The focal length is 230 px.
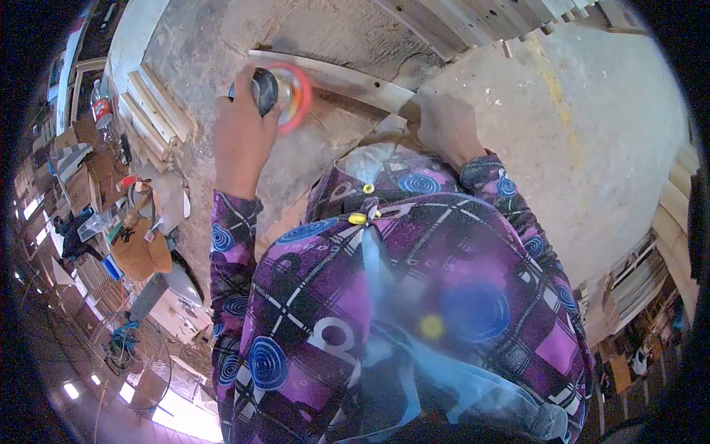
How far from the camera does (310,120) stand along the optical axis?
1.083 ft

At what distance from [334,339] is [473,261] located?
0.10 meters

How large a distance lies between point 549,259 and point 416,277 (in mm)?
243

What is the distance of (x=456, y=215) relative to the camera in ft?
0.49

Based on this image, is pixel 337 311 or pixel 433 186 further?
pixel 433 186

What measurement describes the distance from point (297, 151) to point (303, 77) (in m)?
0.13

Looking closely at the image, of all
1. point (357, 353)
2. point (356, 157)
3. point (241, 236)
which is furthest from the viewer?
point (356, 157)

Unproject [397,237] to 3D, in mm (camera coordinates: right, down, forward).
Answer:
(24, 7, 147)

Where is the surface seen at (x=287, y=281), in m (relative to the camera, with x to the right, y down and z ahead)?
(-0.051, 0.039, 0.152)

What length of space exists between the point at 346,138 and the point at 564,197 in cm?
158.2

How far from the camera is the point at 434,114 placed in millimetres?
253

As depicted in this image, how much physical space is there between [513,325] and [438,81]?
1.19m

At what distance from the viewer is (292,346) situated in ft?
0.43

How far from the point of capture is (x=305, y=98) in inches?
11.37

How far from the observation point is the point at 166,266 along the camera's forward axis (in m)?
0.53

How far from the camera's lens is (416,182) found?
256 mm

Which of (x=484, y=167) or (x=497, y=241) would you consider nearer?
(x=497, y=241)

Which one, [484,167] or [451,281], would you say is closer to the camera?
[451,281]

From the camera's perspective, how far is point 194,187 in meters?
0.45

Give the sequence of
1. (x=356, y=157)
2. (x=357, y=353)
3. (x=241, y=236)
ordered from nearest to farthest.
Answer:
(x=357, y=353), (x=241, y=236), (x=356, y=157)

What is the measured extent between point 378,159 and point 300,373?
9.72 inches

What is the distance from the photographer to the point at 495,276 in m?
0.12

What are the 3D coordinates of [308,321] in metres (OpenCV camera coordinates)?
(-0.033, 0.062, 0.135)
